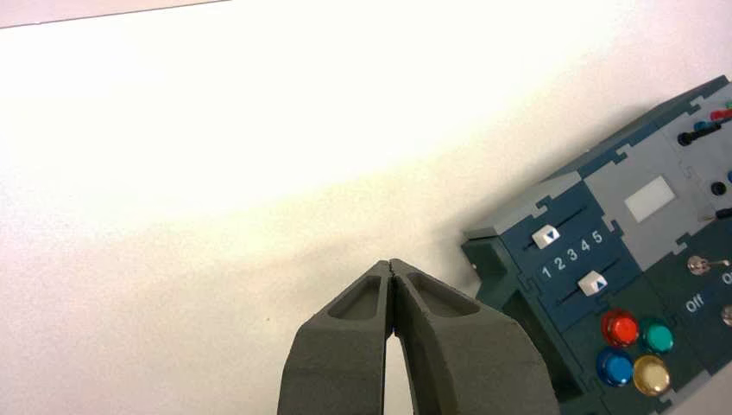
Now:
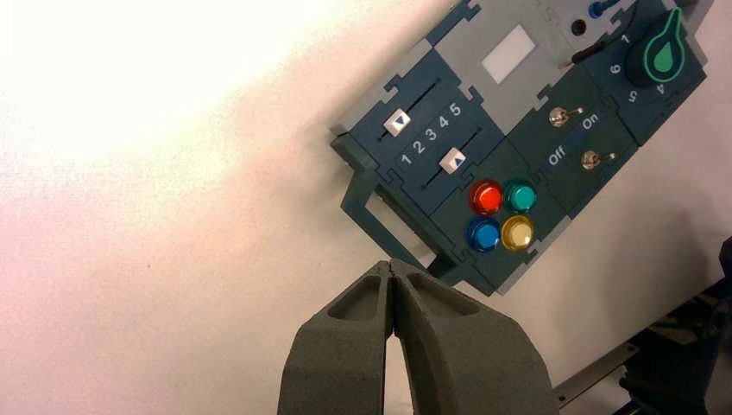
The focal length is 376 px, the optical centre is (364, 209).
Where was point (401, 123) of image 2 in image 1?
[551, 237]
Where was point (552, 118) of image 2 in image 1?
[691, 265]
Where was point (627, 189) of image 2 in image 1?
out of view
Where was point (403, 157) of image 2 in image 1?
[544, 270]
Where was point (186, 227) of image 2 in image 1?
[312, 291]
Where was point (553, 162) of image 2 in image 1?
[691, 308]
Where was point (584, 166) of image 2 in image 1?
[725, 321]
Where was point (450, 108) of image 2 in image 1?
[592, 234]
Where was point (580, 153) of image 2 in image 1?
[720, 306]
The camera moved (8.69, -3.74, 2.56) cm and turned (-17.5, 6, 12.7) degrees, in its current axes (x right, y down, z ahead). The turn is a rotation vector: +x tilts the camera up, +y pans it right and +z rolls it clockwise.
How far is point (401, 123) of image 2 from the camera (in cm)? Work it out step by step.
Same point in image 1: (551, 237)
Lens distortion: small
With the camera's turn undone = (551, 237) rotated by (17.5, -6, -12.7) degrees = (499, 85)
Shift in x = 499 - 401 = 98 px
Pixels from centre = 499 - 364 = 135 px
Depth = (focal length * move right - pixels from centre * move ahead) / shift = (376 * 8.69 - 135 * 2.56) / 98 = (3267.44 - 345.6) / 98 = 2921.84 / 98 = 29.8 cm
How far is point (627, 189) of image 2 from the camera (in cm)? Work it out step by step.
Same point in image 1: out of view, so can't triangulate
Depth by eye ≈ 46.5 cm
